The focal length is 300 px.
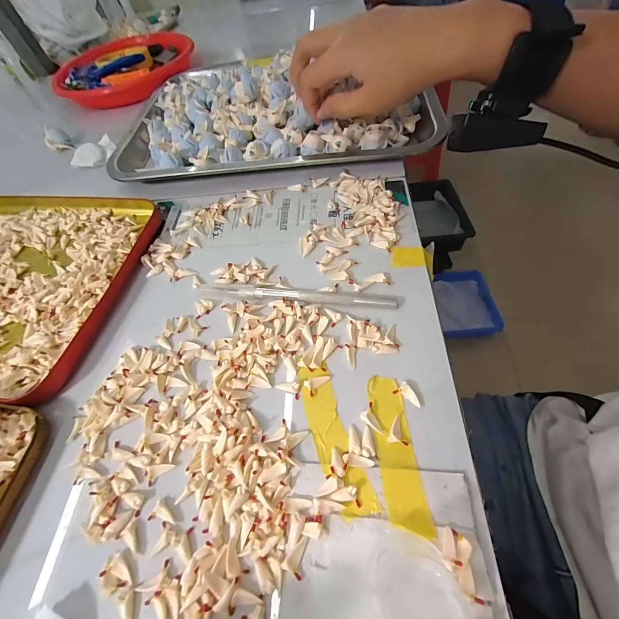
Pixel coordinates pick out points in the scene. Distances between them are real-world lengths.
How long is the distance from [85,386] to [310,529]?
184 millimetres

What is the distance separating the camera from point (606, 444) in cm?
22.9

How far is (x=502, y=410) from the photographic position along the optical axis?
348 mm

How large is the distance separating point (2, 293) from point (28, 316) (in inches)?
2.06

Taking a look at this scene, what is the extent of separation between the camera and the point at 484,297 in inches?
40.34

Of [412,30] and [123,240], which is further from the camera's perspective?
[123,240]

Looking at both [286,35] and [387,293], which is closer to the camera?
[387,293]

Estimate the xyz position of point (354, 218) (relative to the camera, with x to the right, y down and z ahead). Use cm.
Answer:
(3.9, -7.9, 26.6)

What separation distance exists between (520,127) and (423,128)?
0.300 feet

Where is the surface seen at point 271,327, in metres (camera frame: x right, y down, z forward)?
(-0.027, 0.013, 0.218)

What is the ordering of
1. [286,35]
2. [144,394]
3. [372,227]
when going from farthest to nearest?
[286,35], [372,227], [144,394]

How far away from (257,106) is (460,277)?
3.065ft

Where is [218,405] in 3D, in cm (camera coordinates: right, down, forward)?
(-5.6, 5.9, 18.9)

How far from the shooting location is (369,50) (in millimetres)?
229

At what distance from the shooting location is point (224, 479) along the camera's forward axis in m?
0.167

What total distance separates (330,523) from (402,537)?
34 mm

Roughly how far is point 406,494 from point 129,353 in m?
0.200

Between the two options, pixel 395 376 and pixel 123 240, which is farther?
pixel 123 240

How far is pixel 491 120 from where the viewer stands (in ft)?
0.834

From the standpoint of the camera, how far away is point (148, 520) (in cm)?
16.3

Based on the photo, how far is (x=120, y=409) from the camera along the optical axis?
0.193m

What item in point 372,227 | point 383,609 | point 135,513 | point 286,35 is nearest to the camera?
point 383,609

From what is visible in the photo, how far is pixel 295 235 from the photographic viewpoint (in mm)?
267
